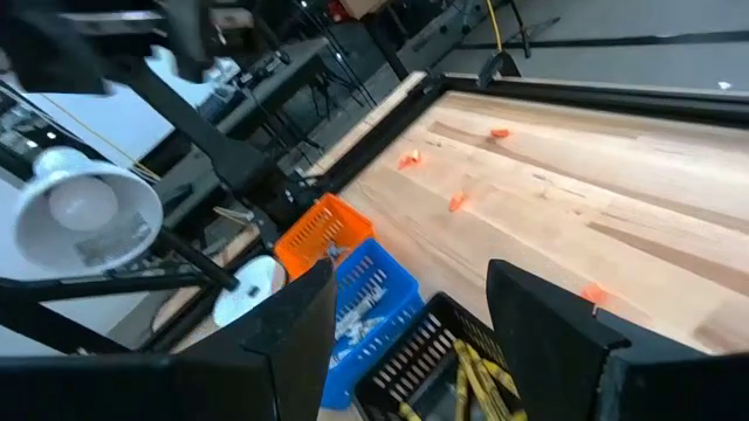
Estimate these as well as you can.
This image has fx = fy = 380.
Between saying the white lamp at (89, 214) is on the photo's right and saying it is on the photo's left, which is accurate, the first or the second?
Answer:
the second
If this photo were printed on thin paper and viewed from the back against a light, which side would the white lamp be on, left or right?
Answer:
right
